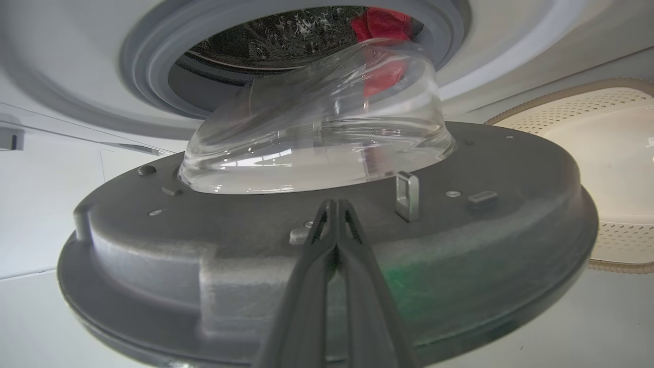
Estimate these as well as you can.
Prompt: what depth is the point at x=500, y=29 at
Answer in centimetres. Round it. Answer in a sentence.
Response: The z-distance from the camera to the point at x=500, y=29 is 20 cm.

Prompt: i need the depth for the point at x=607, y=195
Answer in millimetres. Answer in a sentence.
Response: The range from the camera to the point at x=607, y=195 is 352 mm.

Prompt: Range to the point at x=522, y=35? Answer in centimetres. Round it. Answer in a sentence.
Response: Along the camera's viewing axis, the point at x=522, y=35 is 20 cm out.

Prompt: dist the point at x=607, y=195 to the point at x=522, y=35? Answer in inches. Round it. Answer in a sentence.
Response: Taking depth into account, the point at x=607, y=195 and the point at x=522, y=35 are 13 in apart.

